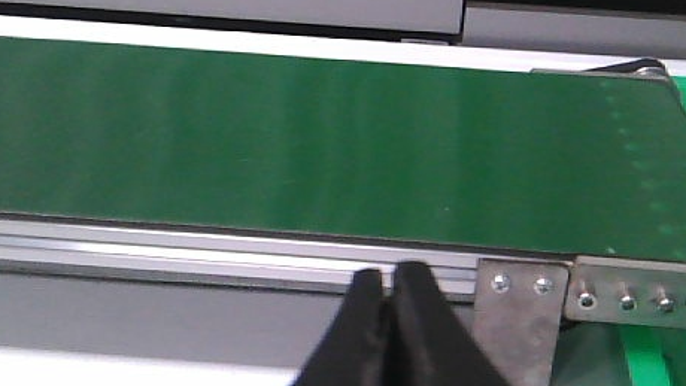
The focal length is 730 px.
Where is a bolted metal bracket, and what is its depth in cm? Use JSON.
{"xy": [521, 294], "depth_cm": 27.5}
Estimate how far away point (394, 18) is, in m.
0.59
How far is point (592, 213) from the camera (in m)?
0.29
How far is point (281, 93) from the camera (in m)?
0.36
